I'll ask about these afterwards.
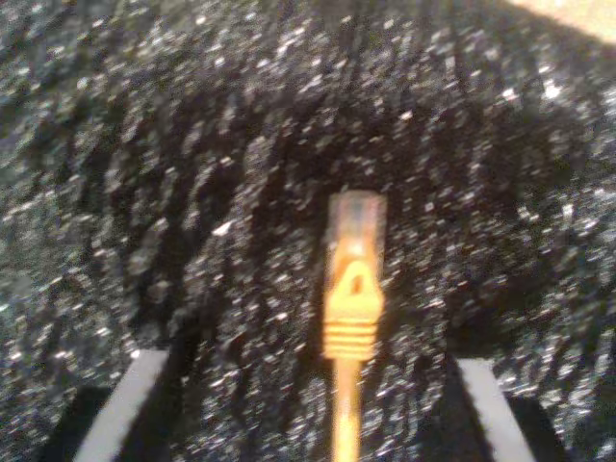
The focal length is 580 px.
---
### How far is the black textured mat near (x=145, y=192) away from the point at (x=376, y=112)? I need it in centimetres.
5 cm

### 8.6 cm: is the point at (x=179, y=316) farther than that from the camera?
Yes

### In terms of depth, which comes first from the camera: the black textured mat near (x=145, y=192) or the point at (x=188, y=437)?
The black textured mat near (x=145, y=192)

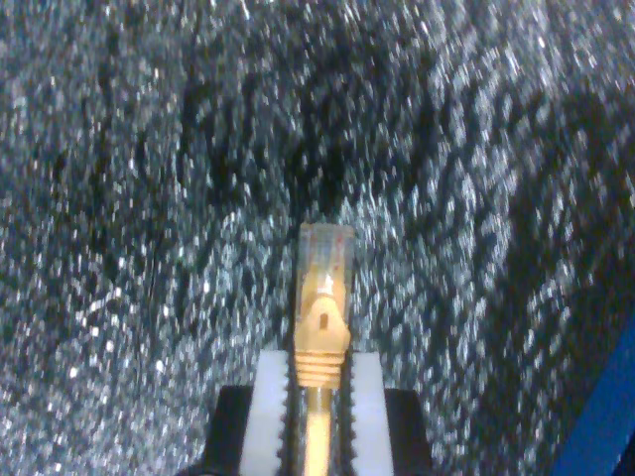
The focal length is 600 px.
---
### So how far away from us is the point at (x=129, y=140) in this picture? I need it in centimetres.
20 cm

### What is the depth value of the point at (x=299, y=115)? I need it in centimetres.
20 cm

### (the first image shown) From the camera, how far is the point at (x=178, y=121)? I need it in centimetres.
13 cm

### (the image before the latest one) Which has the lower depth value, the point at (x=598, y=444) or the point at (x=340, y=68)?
The point at (x=340, y=68)

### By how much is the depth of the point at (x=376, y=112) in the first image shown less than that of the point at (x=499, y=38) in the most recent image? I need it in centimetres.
7 cm

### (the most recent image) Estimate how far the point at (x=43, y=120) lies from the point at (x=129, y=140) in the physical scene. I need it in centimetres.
3 cm

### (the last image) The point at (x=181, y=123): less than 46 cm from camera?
Yes

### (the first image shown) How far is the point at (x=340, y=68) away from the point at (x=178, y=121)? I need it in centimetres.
4 cm

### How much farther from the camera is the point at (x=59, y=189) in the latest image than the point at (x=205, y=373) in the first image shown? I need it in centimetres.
5 cm

